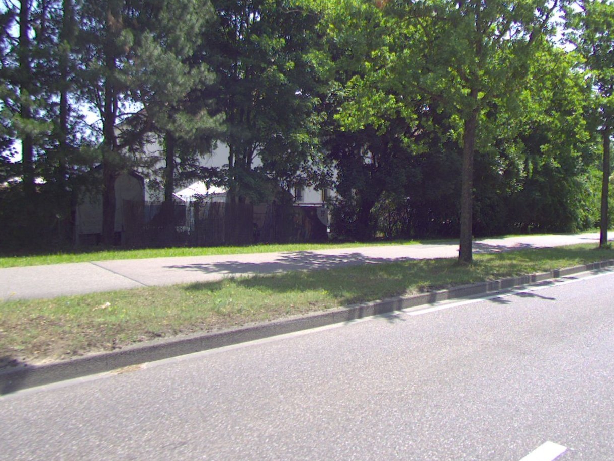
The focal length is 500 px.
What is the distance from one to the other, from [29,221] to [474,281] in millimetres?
14345

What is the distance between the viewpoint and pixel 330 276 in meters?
9.42

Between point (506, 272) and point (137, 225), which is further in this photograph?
point (137, 225)

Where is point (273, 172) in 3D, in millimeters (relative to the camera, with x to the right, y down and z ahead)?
(-1460, -2444, 21836)

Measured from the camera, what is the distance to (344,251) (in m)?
14.0

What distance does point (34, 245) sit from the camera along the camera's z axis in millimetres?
16296

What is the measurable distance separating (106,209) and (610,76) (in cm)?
1914

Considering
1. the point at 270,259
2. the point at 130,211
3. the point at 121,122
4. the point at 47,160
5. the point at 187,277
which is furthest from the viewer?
the point at 121,122

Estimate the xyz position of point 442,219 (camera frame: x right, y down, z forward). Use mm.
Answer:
(7613, -631, 28355)

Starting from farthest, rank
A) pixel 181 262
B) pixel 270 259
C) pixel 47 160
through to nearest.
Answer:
pixel 47 160 → pixel 270 259 → pixel 181 262

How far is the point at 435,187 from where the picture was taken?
20734mm

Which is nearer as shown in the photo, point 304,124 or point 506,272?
point 506,272

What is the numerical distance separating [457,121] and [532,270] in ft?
14.6

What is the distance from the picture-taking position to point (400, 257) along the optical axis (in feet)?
42.2

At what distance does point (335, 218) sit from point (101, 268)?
62.1ft

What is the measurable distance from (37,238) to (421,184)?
49.0ft

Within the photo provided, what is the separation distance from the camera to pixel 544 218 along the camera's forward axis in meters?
38.6

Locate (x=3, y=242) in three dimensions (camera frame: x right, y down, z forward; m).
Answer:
(-9.79, 0.37, 15.75)

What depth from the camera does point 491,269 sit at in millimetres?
10961

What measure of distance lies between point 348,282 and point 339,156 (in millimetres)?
13591

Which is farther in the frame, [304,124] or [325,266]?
[304,124]

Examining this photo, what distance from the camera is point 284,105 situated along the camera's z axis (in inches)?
727

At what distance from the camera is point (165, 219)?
19.8 m
